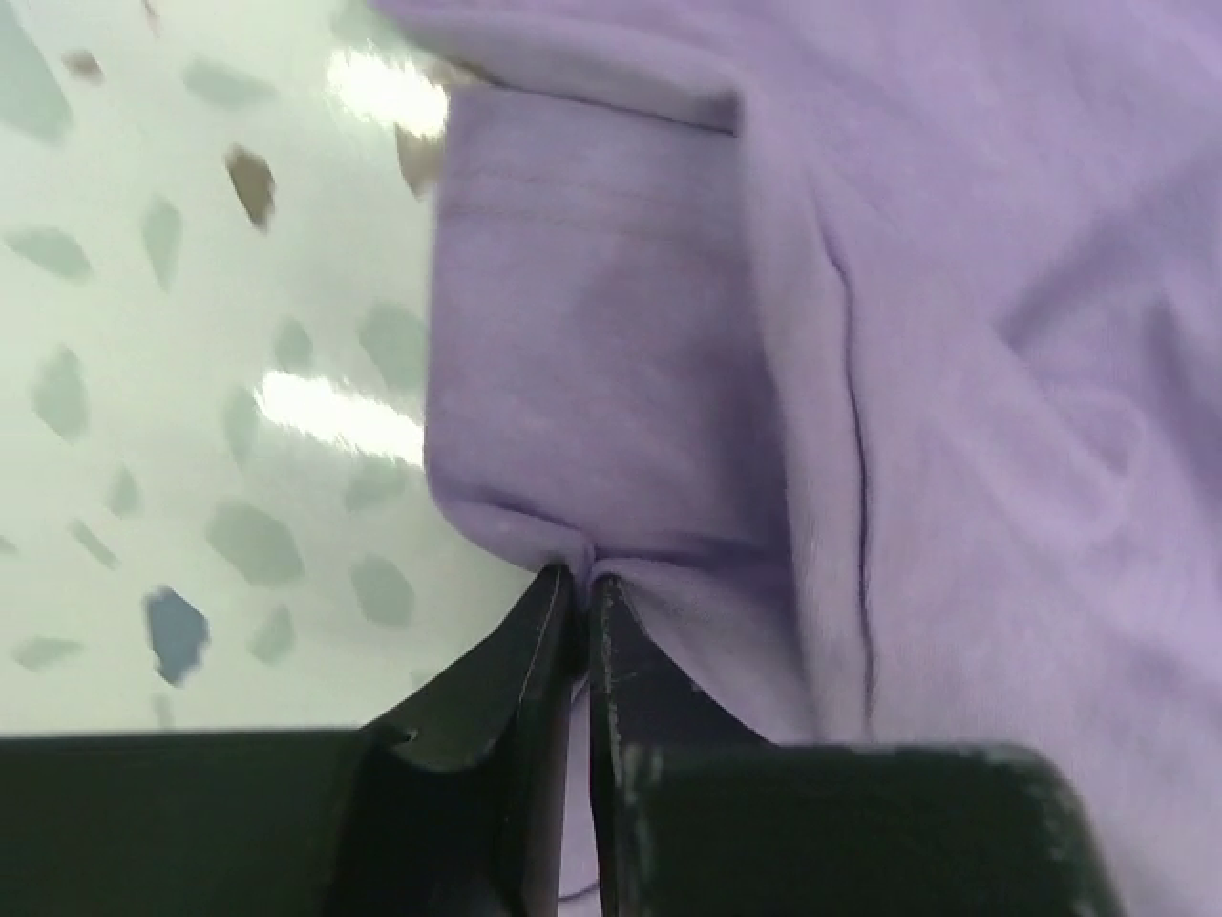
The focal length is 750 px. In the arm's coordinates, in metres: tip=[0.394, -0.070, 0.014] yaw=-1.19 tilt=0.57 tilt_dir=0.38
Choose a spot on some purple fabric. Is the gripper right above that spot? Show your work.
Purple fabric: pixel (833, 352)
Where the gripper would land: (582, 581)
Error right in the picture ≈ 0.047 m
Error up in the picture ≈ 0.047 m
Picture right, in the arm's axes = (cos(yaw), sin(yaw)) = (cos(-1.19), sin(-1.19)) = (0.372, -0.928)
Picture up, in the arm's axes = (-sin(yaw), cos(yaw)) = (0.928, 0.372)
Move = error right × picture right + error up × picture up = 0.047 × (0.372, -0.928) + 0.047 × (0.928, 0.372) = (0.061, -0.026) m
New position = tip + move = (0.394, -0.070) + (0.061, -0.026) = (0.455, -0.096) m
Distance to move = √(0.061² + (-0.026)²) = 0.066 m
Lined up (within 0.02 m)? 0.066 ≥ 0.02, so no
